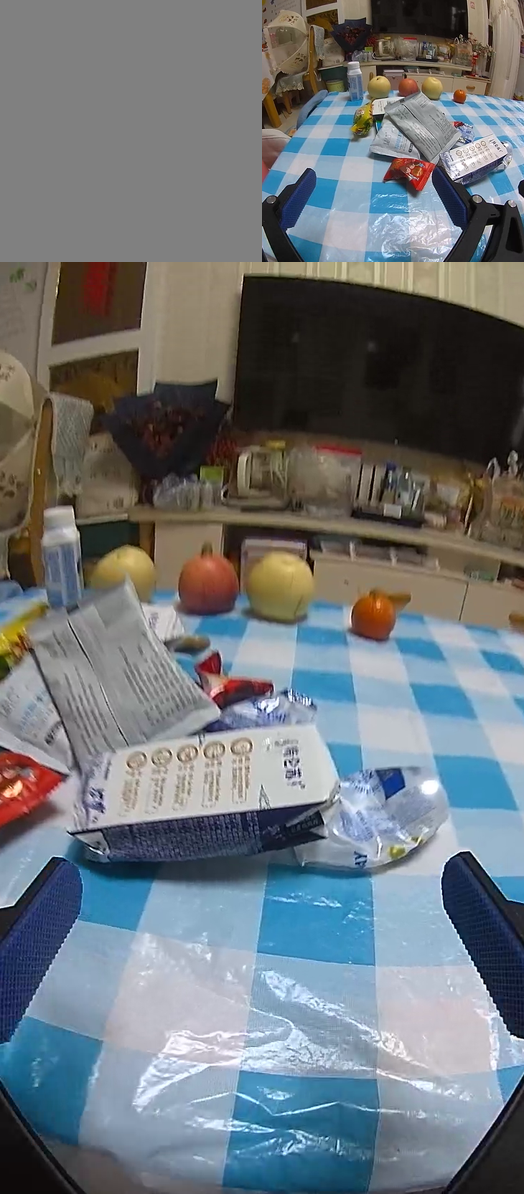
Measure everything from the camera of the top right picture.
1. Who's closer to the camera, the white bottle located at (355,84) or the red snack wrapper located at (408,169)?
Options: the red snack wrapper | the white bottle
the red snack wrapper
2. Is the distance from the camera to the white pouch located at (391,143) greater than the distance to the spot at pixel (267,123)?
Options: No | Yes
No
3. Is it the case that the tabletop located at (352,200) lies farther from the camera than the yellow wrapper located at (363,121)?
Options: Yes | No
No
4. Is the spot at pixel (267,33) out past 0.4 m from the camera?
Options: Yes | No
Yes
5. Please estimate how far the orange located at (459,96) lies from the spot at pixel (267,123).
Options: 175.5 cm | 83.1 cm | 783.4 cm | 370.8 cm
175.5 cm
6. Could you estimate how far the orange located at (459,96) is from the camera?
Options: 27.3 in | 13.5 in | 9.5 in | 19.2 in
19.2 in
